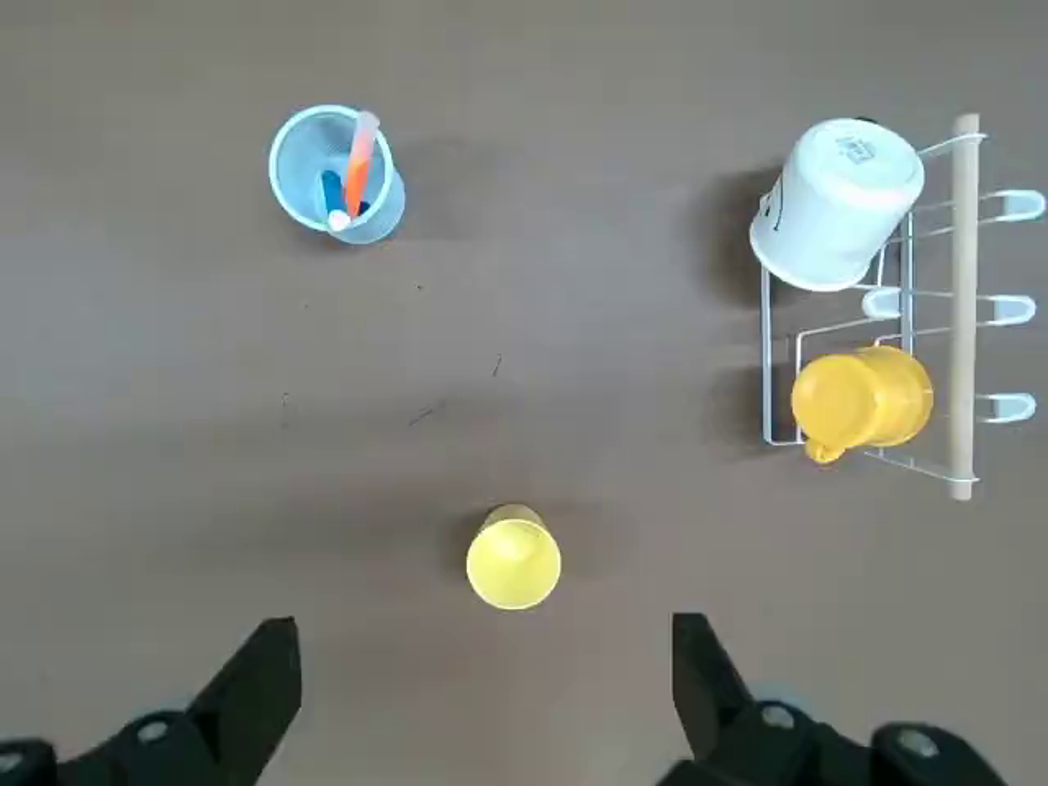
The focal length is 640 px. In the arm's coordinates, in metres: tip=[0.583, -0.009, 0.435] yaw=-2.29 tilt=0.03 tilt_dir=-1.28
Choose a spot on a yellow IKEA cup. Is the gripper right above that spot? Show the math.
Yellow IKEA cup: at (868, 397)
Where the gripper would land: (511, 412)
Error right in the image ≈ 0.239 m
Error up in the image ≈ 0.026 m
Image right, in the arm's axes = (cos(yaw), sin(yaw)) = (cos(-2.29), sin(-2.29)) = (-0.659, -0.752)
Image up, in the arm's axes = (-sin(yaw), cos(yaw)) = (0.752, -0.659)
Move = error right × image right + error up × image up = 0.239 × (-0.659, -0.752) + 0.026 × (0.752, -0.659) = (-0.138, -0.197) m
New position = tip + move = (0.583, -0.009) + (-0.138, -0.197) = (0.445, -0.206) m
Distance to move = √((-0.138)² + (-0.197)²) = 0.241 m
Lined up (within 0.02 m)? 0.241 ≥ 0.02, so no
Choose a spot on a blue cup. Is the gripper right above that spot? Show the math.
Blue cup: at (315, 140)
Where the gripper would land: (511, 412)
Error right in the image ≈ -0.146 m
Error up in the image ≈ 0.221 m
Image right, in the arm's axes = (cos(yaw), sin(yaw)) = (cos(-2.29), sin(-2.29)) = (-0.659, -0.752)
Image up, in the arm's axes = (-sin(yaw), cos(yaw)) = (0.752, -0.659)
Move = error right × image right + error up × image up = -0.146 × (-0.659, -0.752) + 0.221 × (0.752, -0.659) = (0.262, -0.036) m
New position = tip + move = (0.583, -0.009) + (0.262, -0.036) = (0.845, -0.045) m
Distance to move = √(0.262² + (-0.036)²) = 0.264 m
Lined up (within 0.02 m)? 0.264 ≥ 0.02, so no
